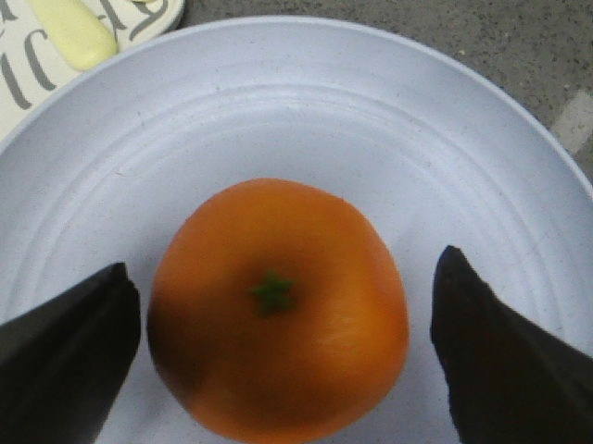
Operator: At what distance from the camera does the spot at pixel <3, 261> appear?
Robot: 15.1 centimetres
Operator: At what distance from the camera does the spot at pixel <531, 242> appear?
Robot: 16.8 centimetres
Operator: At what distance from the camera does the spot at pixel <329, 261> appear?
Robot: 11.0 centimetres
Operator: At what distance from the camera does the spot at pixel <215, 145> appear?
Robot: 18.3 centimetres
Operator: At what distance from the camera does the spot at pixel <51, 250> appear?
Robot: 16.1 centimetres
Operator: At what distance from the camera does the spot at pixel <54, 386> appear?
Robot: 7.4 centimetres
